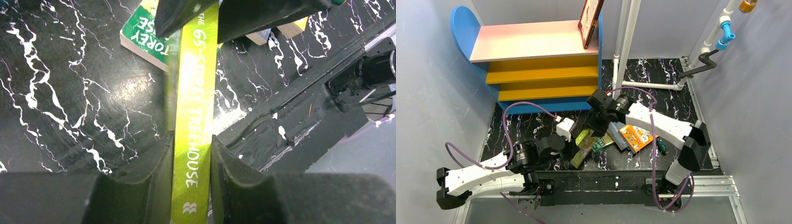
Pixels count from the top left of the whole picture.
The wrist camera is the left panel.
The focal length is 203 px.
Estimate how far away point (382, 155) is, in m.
0.408
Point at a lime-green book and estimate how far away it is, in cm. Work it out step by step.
Pixel: (193, 117)
Endpoints: (176, 111), (213, 113)
Size in the image = sqrt((213 - 176)^2 + (113 - 111)^2) = 37 px
Actual size: about 2.2 cm
Distance from the camera = focal length * actual size / size in the image = 203 * 2.2 / 37 = 12.1 cm
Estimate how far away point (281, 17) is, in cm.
12.3
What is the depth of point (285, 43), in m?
0.367
